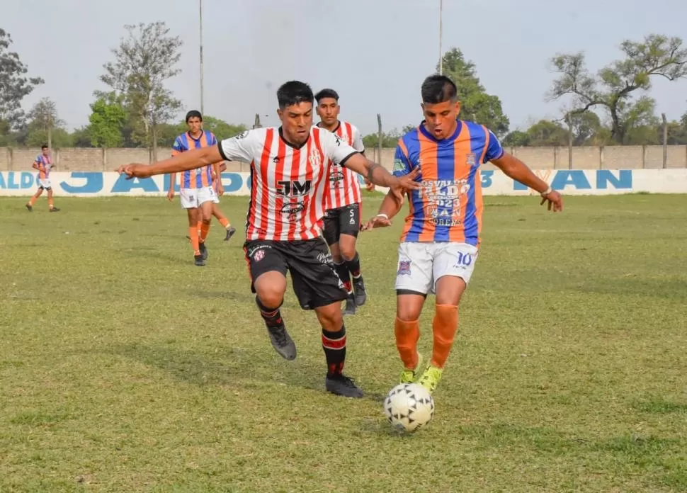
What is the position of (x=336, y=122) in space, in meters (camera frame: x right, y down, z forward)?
(-0.08, -1.27, 9.52)

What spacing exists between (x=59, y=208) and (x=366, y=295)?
2178cm

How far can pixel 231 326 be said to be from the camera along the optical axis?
852 cm

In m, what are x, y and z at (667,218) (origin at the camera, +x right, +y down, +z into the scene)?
(8.40, -0.73, 24.08)

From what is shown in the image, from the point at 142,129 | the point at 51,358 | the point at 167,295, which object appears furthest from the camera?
the point at 142,129

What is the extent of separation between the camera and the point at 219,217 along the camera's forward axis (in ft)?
50.4

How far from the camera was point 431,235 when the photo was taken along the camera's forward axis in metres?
5.83

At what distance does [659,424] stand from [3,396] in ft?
12.9

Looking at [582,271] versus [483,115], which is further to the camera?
[483,115]

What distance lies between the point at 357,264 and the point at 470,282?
221 cm

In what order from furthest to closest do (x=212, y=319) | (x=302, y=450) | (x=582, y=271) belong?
(x=582, y=271) → (x=212, y=319) → (x=302, y=450)

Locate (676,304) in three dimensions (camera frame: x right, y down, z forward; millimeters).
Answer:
(3445, 598, 9625)

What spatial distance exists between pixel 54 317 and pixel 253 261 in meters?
3.43

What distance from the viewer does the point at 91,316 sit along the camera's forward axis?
8.96 meters

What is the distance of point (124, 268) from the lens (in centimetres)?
1316

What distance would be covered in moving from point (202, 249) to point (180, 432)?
8.98 m

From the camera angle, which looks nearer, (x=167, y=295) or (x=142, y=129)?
(x=167, y=295)

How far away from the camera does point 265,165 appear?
6.06 meters

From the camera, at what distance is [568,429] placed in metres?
5.10

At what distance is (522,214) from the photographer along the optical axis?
86.1 feet

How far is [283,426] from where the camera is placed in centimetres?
521

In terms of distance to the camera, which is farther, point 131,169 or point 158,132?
point 158,132

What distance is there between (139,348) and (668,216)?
20452 millimetres
